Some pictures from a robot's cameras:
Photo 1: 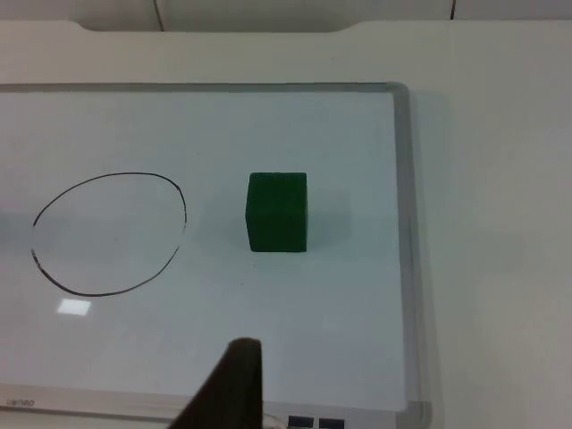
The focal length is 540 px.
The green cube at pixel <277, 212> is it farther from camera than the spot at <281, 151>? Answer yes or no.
No.
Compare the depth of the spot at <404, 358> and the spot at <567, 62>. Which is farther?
spot at <567, 62>
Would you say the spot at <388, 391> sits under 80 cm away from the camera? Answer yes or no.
Yes.
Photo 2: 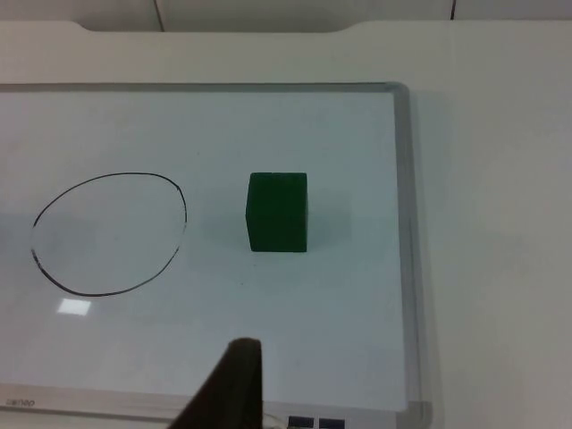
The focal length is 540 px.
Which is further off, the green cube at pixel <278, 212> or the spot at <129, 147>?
spot at <129, 147>
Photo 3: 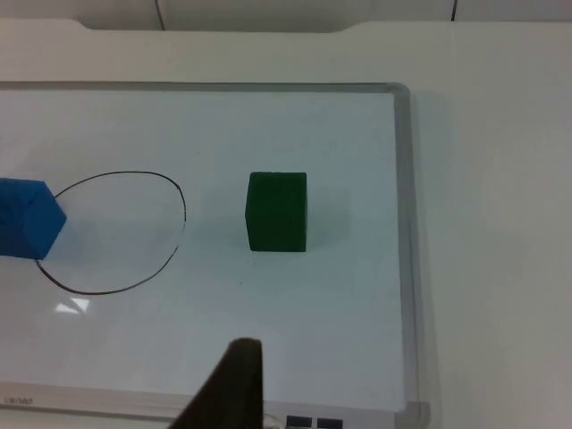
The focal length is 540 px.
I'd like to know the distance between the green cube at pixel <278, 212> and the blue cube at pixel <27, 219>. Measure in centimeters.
20.8
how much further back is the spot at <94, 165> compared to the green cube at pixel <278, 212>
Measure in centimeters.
13.0
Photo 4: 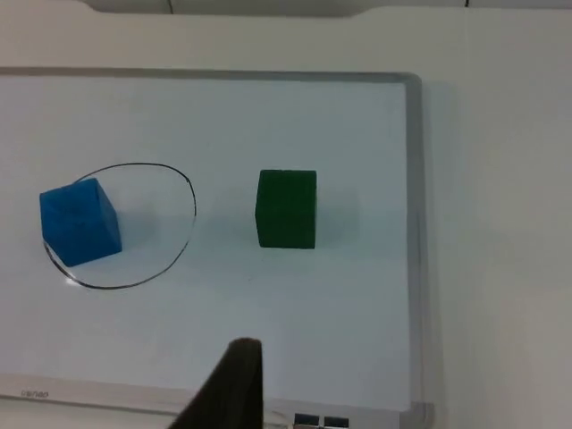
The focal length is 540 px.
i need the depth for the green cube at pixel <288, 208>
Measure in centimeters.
43.1
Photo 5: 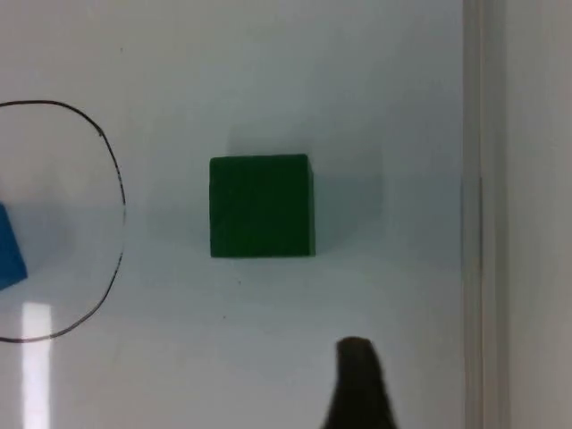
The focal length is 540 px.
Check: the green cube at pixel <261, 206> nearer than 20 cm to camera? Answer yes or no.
No.
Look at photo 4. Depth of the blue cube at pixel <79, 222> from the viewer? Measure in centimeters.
44.1
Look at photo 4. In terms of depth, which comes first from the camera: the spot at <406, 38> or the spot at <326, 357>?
spot at <326, 357>
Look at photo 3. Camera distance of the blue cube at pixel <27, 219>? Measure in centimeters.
45.1
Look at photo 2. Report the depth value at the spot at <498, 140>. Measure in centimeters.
54.0
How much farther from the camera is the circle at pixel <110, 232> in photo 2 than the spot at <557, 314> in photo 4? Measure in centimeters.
7.9
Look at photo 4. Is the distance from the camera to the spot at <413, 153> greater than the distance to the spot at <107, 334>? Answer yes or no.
Yes.
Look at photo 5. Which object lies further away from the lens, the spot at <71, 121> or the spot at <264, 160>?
spot at <71, 121>
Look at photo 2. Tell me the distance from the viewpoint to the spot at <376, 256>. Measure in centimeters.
45.8
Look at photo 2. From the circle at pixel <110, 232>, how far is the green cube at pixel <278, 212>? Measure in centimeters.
17.1
